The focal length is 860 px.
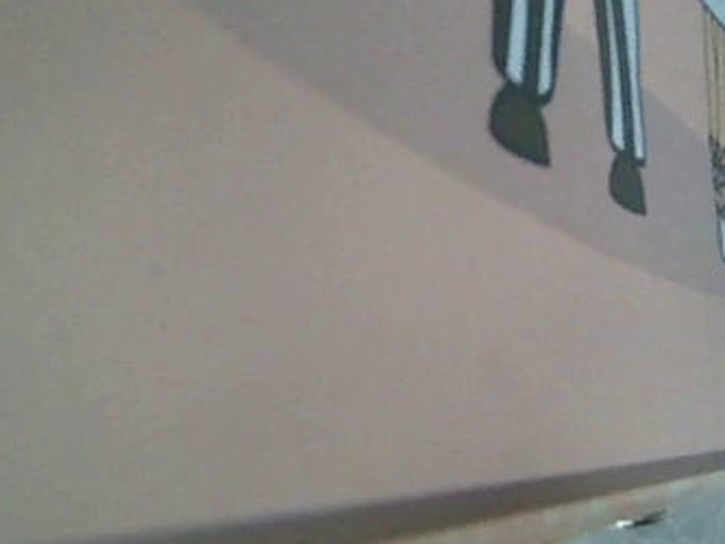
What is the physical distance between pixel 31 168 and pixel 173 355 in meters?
0.013

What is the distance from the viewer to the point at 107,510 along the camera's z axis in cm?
4.6

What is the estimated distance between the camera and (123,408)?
48mm

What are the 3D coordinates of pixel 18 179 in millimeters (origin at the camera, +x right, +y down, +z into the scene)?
(-18, -5, 45)

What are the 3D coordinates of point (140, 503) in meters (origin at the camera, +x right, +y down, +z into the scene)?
(-0.012, 0.013, 0.048)

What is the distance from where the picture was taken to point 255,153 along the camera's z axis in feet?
0.189

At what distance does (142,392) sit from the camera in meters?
0.049

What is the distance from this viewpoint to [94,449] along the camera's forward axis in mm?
46

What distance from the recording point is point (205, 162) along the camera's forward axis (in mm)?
55

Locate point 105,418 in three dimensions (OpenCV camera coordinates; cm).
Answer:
(-1.4, 0.8, 4.7)

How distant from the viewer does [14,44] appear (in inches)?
1.80

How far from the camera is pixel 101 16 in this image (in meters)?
0.050

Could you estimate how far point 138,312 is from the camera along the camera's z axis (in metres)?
0.050
